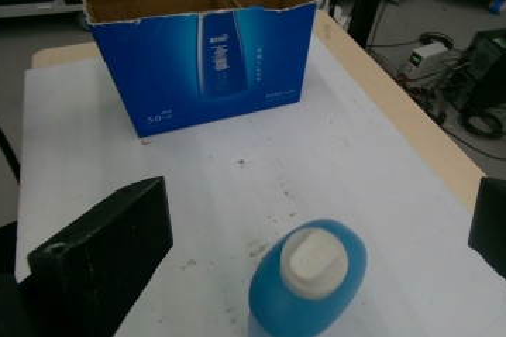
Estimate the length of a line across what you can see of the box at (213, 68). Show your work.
True size ≈ 24.5 cm
Opposite edges: (109, 68), (305, 68)
Size in pixels = 305 - 109 = 196 px
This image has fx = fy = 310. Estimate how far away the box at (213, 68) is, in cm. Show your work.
Distance from the camera = focal length * true size / size in pixels = 310 * 24.5 / 196 = 38.8 cm
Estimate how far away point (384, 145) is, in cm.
45.4
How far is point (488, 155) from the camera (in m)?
1.478
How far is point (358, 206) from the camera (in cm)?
38.7
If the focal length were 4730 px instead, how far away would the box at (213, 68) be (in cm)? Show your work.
Distance from the camera = focal length * true size / size in pixels = 4730 * 24.5 / 196 = 591.2 cm
